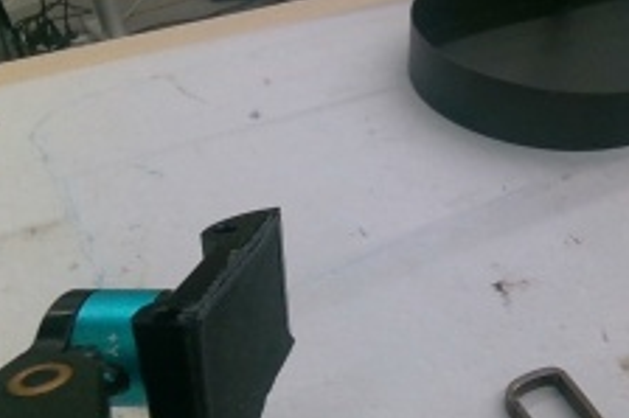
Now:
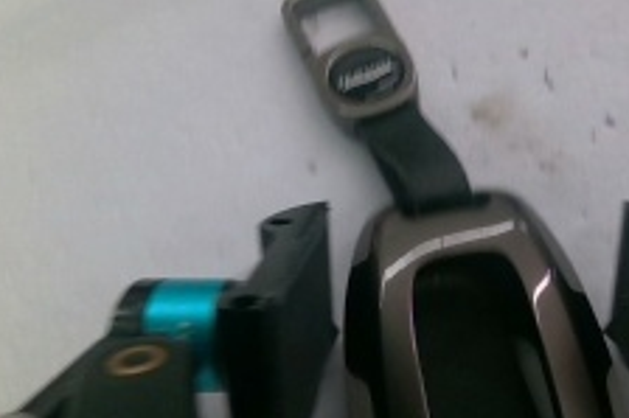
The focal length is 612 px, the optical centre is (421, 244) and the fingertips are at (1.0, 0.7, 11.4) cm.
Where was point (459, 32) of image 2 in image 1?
[603, 309]
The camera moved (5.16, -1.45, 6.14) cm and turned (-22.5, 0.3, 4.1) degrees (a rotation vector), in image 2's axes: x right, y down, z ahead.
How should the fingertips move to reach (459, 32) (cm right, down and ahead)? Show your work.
In image 1: (603, 309)
Lens distortion: small
Corrected for the turn = (603, 309) rotated by (22.5, -0.3, -4.1) degrees = (602, 50)
Parallax in x = 602 - 459 = 143 px
Pixels from centre = 602 - 421 = 181 px
Depth = (focal length × move right - pixels from centre × move ahead) / parallax = (612 × 5.16 - 181 × 6.14) / 143 = (3157.92 - 1111.34) / 143 = 2046.58 / 143 = 14.3 cm
Right of the camera = (x - centre x) × depth / focal length = (459 - 421) × 14.3 / 612 = 0.9 cm
Down from the camera = (y - centre y) × depth / focal length = (32 - 244) × 14.3 / 612 = -5.0 cm
From the fingertips = (right, down, depth) - fingertips = (0.9, -5.0, 14.3) - (1.0, 0.7, 11.4) = (-0.1, -5.7, 2.9) cm
Between the fingers? no
